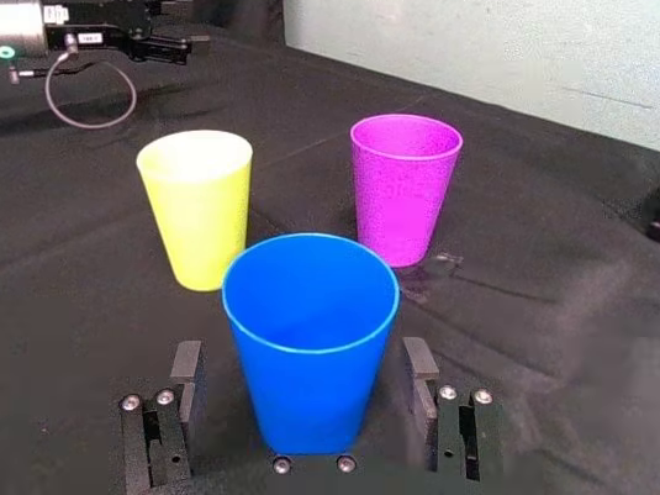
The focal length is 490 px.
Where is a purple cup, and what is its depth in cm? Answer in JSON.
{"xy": [402, 187], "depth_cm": 27.1}
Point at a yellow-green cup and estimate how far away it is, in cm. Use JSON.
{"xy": [195, 205], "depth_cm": 25.1}
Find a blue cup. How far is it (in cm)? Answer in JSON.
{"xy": [312, 335], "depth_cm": 22.6}
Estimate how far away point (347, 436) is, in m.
0.197
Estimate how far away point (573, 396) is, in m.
0.226
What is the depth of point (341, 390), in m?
0.166
